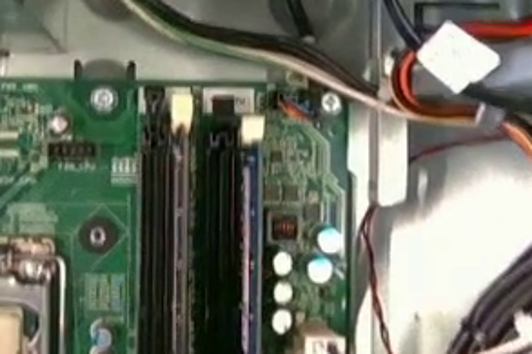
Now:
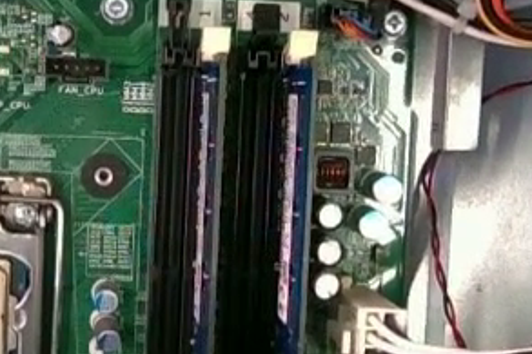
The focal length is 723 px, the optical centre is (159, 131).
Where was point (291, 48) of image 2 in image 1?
[243, 130]
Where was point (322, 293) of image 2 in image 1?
[278, 326]
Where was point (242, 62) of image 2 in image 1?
[206, 141]
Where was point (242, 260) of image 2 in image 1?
[212, 301]
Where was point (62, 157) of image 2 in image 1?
[63, 221]
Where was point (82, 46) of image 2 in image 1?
[77, 130]
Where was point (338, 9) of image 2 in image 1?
[283, 95]
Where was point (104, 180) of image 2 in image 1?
[98, 239]
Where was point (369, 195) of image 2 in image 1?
[315, 244]
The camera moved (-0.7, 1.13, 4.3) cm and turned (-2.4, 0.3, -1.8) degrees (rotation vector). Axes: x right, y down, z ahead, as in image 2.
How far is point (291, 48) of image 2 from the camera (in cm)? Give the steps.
Match in image 1: (243, 130)
Lens distortion: small
Corrected for the turn = (243, 130) rotated by (2.4, -0.3, 1.8) degrees = (240, 102)
Shift in y = 102 - 48 = 54 px
Pixels from centre = 102 - 131 = -29 px
Depth = (focal length * move down - pixels from centre * move ahead) / shift = (723 * 1.13 - (-29) * 4.3) / 54 = (816.99 - (-124.7)) / 54 = 941.69 / 54 = 17.4 cm
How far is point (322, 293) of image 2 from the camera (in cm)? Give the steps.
Match in image 1: (278, 326)
Lens distortion: small
Corrected for the turn = (278, 326) rotated by (2.4, -0.3, 1.8) degrees = (267, 297)
Shift in x = 267 - 322 = -55 px
Pixels from centre = 267 - 159 = 108 px
Depth = (focal length * move right - pixels from centre * move ahead) / shift = (723 * (-0.7) - 108 * 4.3) / (-55) = (-506.1 - 464.4) / (-55) = -970.5 / (-55) = 17.6 cm
